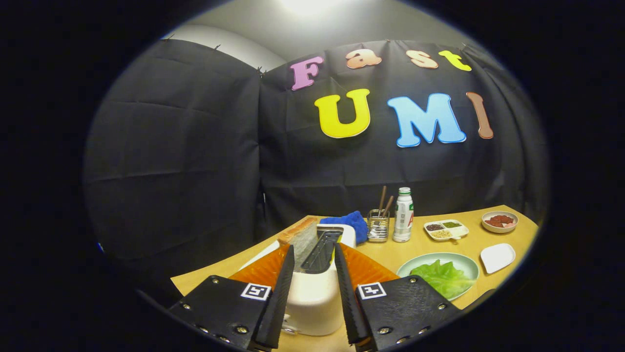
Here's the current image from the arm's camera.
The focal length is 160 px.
Looking at this photo, what's the depth of the spot at (283,260)? -> 0.106 metres
What's the depth of the spot at (366,174) in this frame? -> 0.757 metres
How far is the spot at (219,250) from where the picture was taken? -> 0.706 metres
